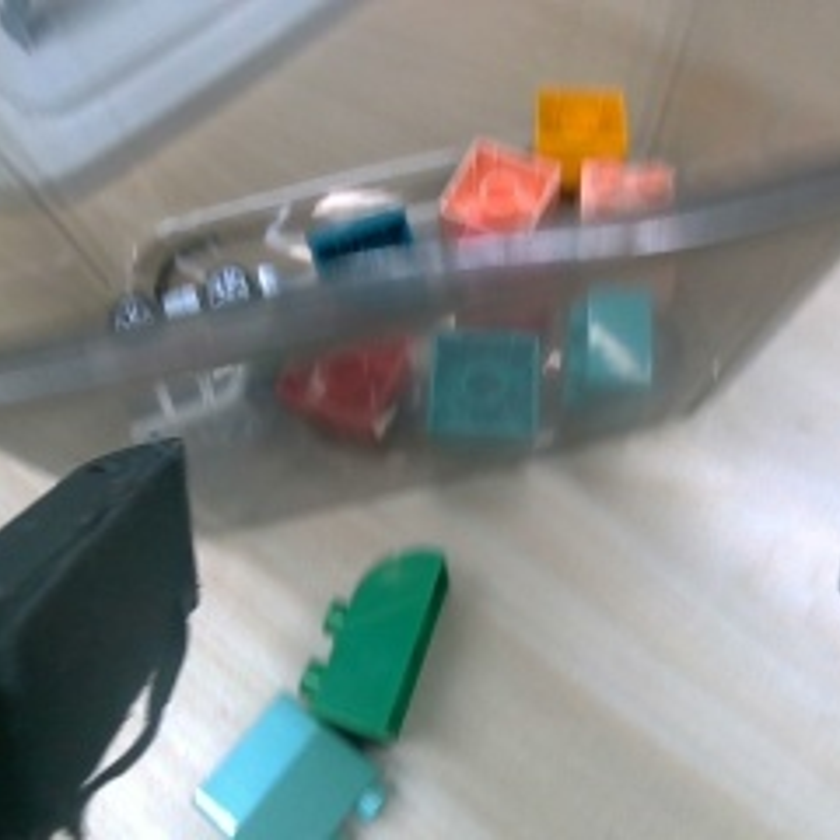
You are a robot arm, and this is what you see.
Pushing the light teal brick near [278, 792] leftward: does that bring it nearer the image centre?

no

Suppose the planner mirrors the frame horizontally. Which side, right or left, holds the light teal brick near [278, 792]?

right

